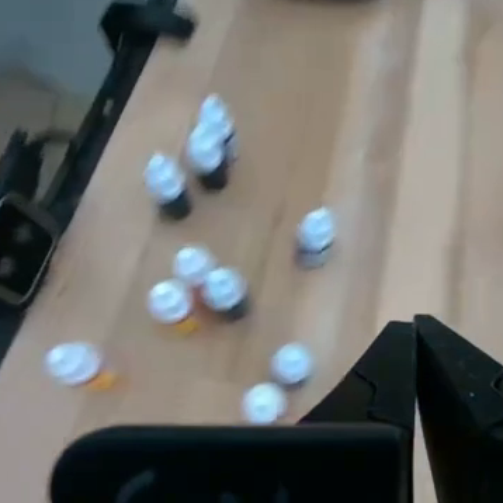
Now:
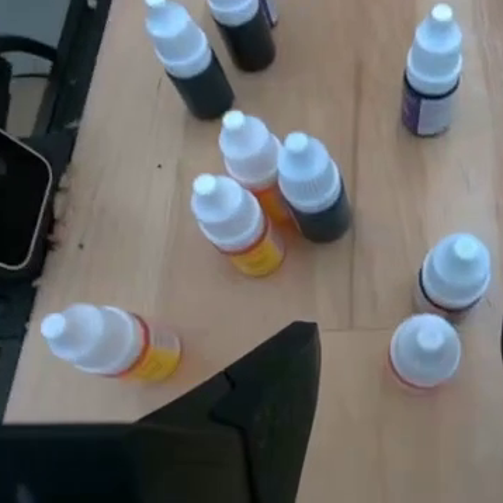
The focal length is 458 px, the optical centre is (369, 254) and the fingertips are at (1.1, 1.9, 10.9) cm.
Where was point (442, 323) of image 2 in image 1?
[271, 393]
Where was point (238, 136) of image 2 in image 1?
[186, 262]
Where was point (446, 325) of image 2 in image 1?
[273, 394]
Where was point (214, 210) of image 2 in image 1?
[162, 302]
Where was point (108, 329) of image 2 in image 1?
[84, 359]
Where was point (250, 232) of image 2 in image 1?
[180, 315]
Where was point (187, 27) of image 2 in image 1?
[170, 177]
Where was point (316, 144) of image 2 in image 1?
[231, 278]
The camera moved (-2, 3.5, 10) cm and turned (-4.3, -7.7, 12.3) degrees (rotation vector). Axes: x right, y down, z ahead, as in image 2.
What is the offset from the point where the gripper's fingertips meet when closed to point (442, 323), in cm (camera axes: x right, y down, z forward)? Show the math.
In image 1: (271, 393)
Lens distortion: small
Corrected for the turn = (271, 393) rotated by (4.3, 7.7, -12.3) degrees = (362, 365)
Shift in x = 362 - 442 = -80 px
Pixels from centre = 362 - 369 = -7 px
Depth = (focal length * move right - pixels from centre * move ahead) / shift = (458 * (-2) - (-7) * 10) / (-80) = (-916 - (-70)) / (-80) = -846 / (-80) = 10.6 cm
Right of the camera = (x - centre x) * depth / focal length = (442 - 369) * 10.6 / 458 = 1.7 cm
Down from the camera = (y - centre y) * depth / focal length = (323 - 254) * 10.6 / 458 = 1.6 cm
Offset = (right, down, depth) - fingertips = (1.7, 1.6, 10.6) - (1.1, 1.9, 10.9) = (0.6, -0.3, -0.3) cm
Between the fingers? yes
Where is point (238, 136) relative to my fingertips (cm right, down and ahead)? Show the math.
In image 1: (186, 262)
Lens distortion: small
Corrected for the turn = (186, 262) rotated by (4.3, 7.7, -12.3) degrees = (256, 259)
Shift in y = 259 - 136 = 123 px
Pixels from centre = 259 - 254 = 5 px
Depth = (focal length * move down - pixels from centre * move ahead) / shift = (458 * 3.5 - 5 * 10) / 123 = (1603 - 50) / 123 = 1553 / 123 = 12.6 cm
Right of the camera = (x - centre x) * depth / focal length = (238 - 369) * 12.6 / 458 = -3.6 cm
Down from the camera = (y - centre y) * depth / focal length = (136 - 254) * 12.6 / 458 = -3.2 cm
Offset = (right, down, depth) - fingertips = (-3.6, -3.2, 12.6) - (1.1, 1.9, 10.9) = (-4.7, -5.1, 1.7) cm
Between the fingers? no
